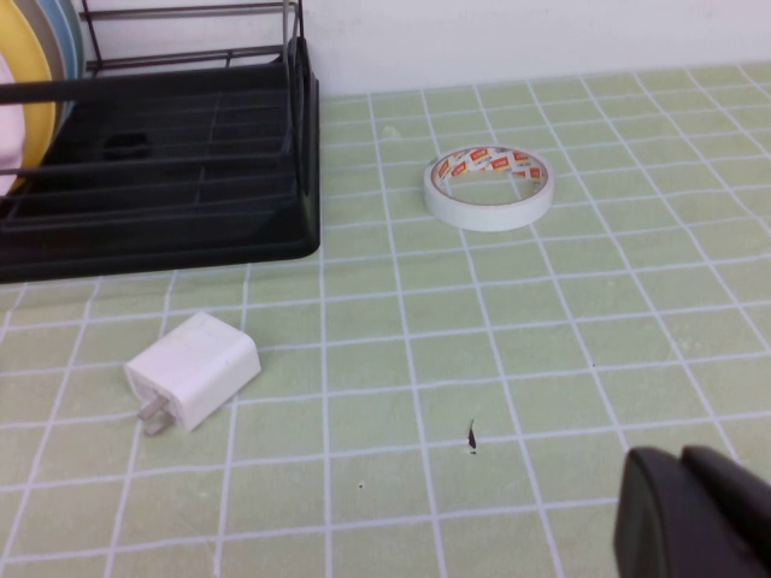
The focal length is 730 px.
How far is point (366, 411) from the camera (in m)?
0.385
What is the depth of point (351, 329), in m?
0.432
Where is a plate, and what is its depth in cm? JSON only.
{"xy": [19, 47], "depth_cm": 46.1}
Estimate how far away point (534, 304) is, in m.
0.444
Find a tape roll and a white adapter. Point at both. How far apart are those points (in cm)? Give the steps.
Tape roll: pixel (483, 157), depth ≈ 55.6 cm
White adapter: pixel (205, 360), depth ≈ 37.8 cm
Gap across the image ≈ 22.0 cm
Depth gap = 55.6 − 37.8 = 17.8 cm
Distance = √(gap across the image² + depth gap²) = √(22.0² + 17.8²) = 28.3 cm
